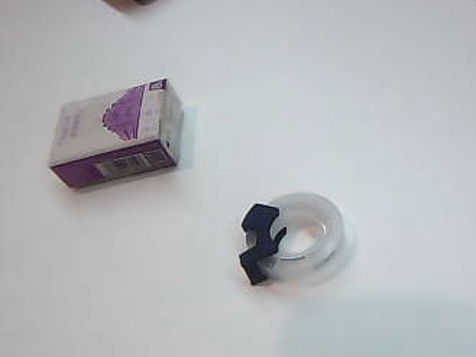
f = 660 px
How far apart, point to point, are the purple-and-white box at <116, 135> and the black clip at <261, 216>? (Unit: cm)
approx. 11.7 centimeters

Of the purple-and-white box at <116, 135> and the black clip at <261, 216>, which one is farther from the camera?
the purple-and-white box

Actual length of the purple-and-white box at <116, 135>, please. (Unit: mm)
approx. 82 millimeters

